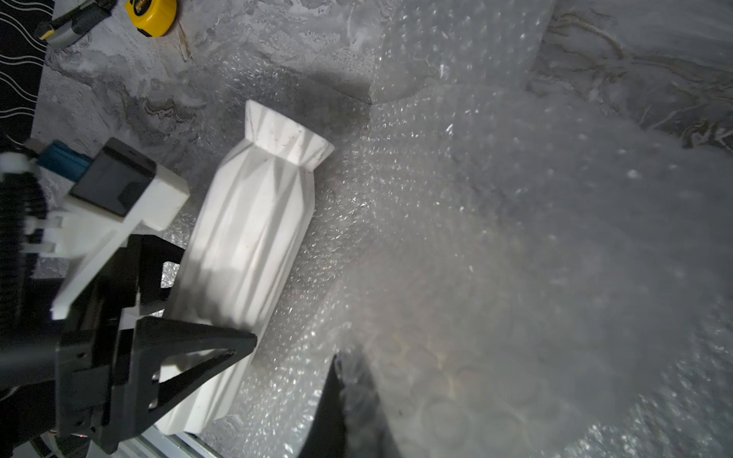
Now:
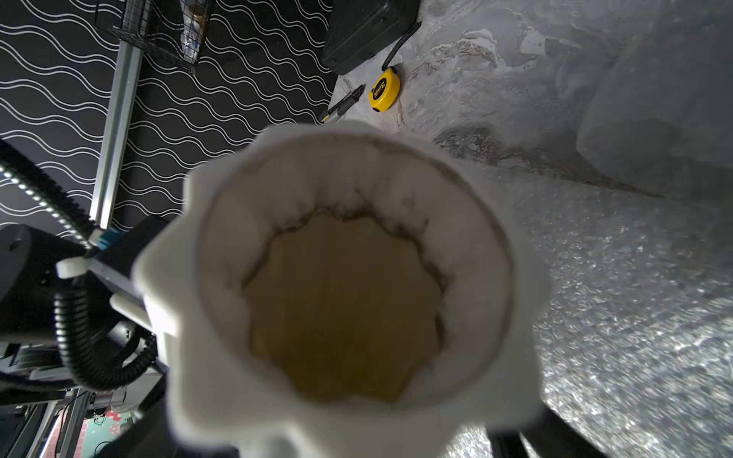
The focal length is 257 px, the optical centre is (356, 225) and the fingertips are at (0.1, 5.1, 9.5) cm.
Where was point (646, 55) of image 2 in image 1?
[410, 6]
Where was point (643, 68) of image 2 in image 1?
[411, 16]
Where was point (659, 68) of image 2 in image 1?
[421, 17]
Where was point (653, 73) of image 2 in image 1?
[418, 20]
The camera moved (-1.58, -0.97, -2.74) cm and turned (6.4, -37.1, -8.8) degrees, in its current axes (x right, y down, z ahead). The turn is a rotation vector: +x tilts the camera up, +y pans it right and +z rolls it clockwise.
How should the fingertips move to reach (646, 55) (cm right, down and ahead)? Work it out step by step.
In image 1: (410, 6)
Lens distortion: small
Without the rotation = (410, 6) rotated by (-6.4, 37.1, 8.8) degrees = (684, -15)
Disparity in y = -15 - 55 = -70 px
Pixels from centre = -15 - 225 = -240 px
Depth = (focal length · move down - pixels from centre · move ahead) / disparity = (257 · (-0.97) - (-240) · (-2.74)) / (-70) = (-249.29 - 657.6) / (-70) = -906.89 / (-70) = 13.0 cm
Right of the camera ≈ 14.8 cm
Down from the camera ≈ -8.0 cm
Offset = (right, down, depth) - fingertips = (14.8, -8.0, 13.0) - (0.1, 5.1, 9.5) = (14.7, -13.1, 3.5) cm
Is that point where the fingertips would close? no
